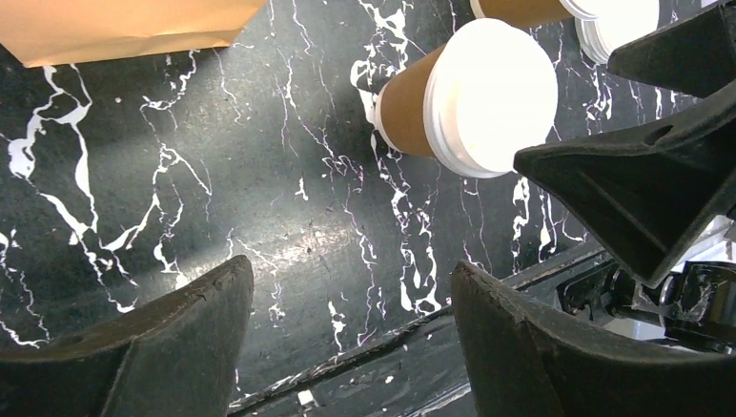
Operator: I need to know which of the spot at x=500, y=220 and the spot at x=322, y=167 is farther from the camera.
Robot: the spot at x=500, y=220
Operator: In terms of depth, which comes first from the camera: the spot at x=686, y=314 or the spot at x=51, y=211?
Robot: the spot at x=51, y=211
Operator: Is the spot at x=530, y=153 or the spot at x=252, y=397 the nearer one?
Robot: the spot at x=530, y=153
Operator: Estimate depth: the spot at x=289, y=77.
Robot: 28 cm
